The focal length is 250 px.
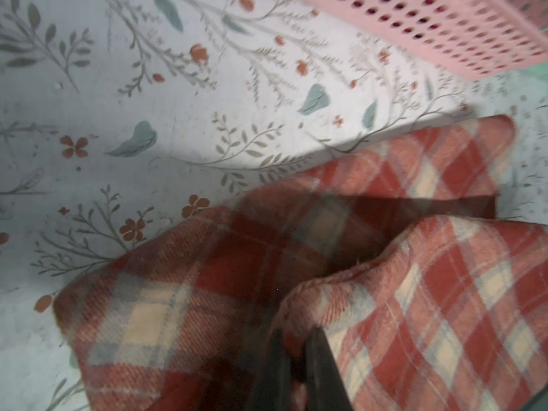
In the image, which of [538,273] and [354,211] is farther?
[538,273]

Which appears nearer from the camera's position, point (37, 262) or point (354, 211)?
point (37, 262)

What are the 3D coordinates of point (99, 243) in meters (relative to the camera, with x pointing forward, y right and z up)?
(0.145, -0.094, -0.019)

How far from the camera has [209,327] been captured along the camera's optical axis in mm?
158

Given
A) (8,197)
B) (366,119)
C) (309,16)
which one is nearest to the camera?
(8,197)

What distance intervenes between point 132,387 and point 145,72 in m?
0.164

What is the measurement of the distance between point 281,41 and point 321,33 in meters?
0.041

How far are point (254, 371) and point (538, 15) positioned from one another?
0.410 m

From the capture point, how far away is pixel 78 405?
142 mm

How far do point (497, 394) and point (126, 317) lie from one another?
341mm

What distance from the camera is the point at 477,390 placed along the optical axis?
23.0cm

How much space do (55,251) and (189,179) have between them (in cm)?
7.3

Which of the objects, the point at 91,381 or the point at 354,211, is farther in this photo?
the point at 354,211

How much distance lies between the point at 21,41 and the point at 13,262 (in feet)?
0.333

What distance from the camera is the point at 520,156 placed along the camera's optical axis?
0.338 meters

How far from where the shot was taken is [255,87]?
0.589 ft

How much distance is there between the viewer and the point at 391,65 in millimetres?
234

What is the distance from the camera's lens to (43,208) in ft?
0.447

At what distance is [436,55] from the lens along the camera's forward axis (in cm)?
24.2

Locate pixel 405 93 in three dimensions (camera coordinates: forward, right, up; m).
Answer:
(0.242, 0.134, 0.107)

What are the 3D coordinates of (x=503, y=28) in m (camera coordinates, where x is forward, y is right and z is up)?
(0.195, 0.197, 0.142)

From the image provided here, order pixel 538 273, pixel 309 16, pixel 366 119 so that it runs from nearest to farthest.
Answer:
1. pixel 309 16
2. pixel 366 119
3. pixel 538 273

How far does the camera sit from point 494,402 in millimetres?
238
